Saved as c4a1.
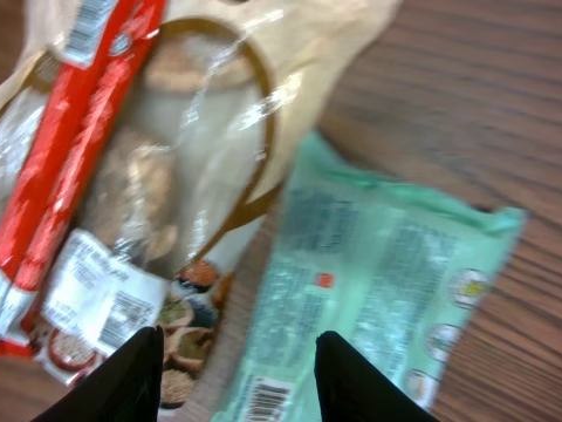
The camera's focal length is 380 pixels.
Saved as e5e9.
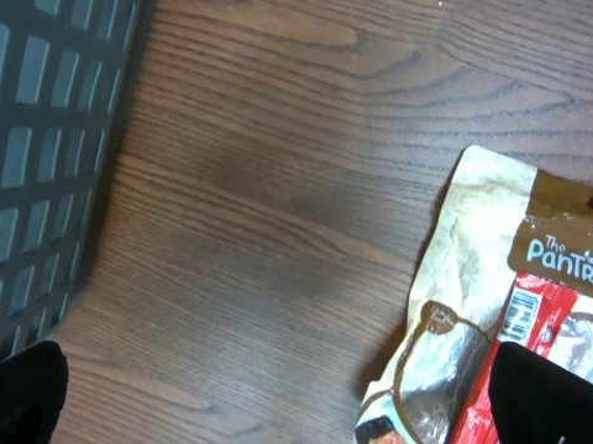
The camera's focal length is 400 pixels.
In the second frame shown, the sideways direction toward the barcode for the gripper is right.
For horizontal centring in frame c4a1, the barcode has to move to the right.
